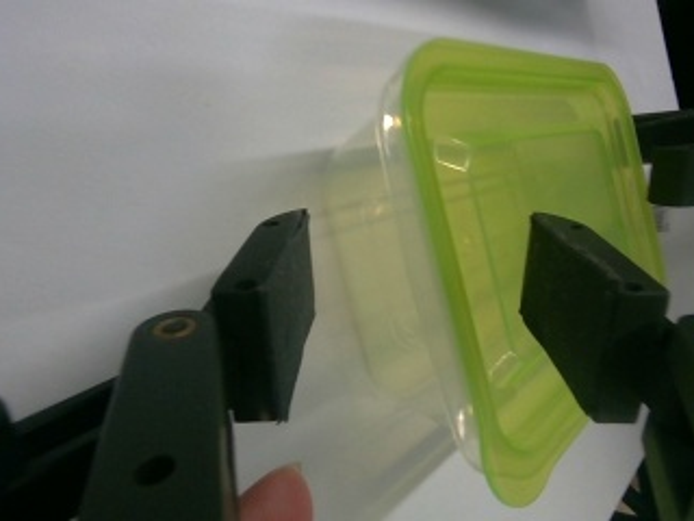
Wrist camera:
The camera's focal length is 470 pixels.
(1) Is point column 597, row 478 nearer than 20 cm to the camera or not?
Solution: No.
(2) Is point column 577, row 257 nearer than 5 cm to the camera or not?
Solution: No.
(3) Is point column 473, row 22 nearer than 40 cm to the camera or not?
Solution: Yes.
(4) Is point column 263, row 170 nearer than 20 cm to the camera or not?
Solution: Yes.
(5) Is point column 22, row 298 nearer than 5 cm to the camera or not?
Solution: No.
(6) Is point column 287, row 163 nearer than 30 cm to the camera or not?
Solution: Yes.
